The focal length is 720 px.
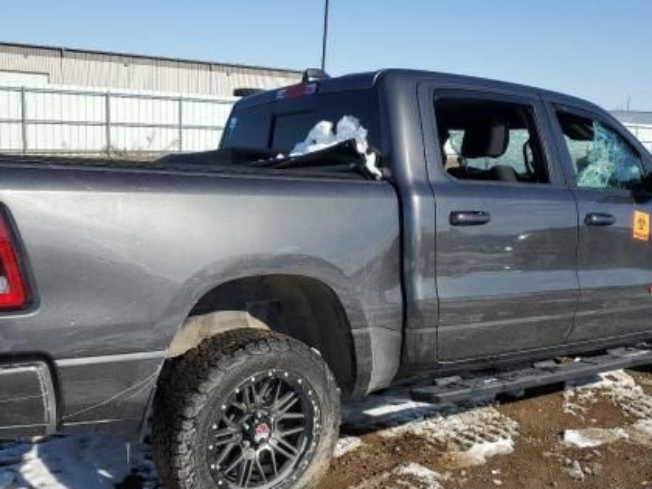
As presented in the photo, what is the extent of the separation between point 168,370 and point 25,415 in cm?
58

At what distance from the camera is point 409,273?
3.22m

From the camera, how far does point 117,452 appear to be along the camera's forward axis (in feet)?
11.7

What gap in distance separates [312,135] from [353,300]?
950 mm

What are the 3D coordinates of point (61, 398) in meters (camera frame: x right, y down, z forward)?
(-0.92, 0.53, 2.45)

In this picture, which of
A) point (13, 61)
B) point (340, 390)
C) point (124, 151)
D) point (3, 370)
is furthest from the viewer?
point (13, 61)

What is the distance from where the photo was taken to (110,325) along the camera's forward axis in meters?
2.49

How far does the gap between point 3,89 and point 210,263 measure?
20.4 metres

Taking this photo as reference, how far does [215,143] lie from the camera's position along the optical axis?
25.1 metres

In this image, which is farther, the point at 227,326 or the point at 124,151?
the point at 124,151

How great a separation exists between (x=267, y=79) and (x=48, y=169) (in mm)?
34040

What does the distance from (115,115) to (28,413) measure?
2201 centimetres

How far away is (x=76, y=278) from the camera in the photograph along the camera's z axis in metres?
2.41

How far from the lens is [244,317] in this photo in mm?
3106

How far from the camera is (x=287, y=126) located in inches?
160

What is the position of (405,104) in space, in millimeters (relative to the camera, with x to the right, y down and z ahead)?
(368, -643, 3397)

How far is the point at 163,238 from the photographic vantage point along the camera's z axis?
2.56m

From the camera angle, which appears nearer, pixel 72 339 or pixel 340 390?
pixel 72 339

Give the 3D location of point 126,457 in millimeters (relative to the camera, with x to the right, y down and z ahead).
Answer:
(-1004, 1069, 3533)

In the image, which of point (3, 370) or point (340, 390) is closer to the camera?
point (3, 370)

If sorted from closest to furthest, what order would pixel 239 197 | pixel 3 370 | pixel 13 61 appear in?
pixel 3 370, pixel 239 197, pixel 13 61

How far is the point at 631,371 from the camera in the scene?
5301mm

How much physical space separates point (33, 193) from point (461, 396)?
2.14 m
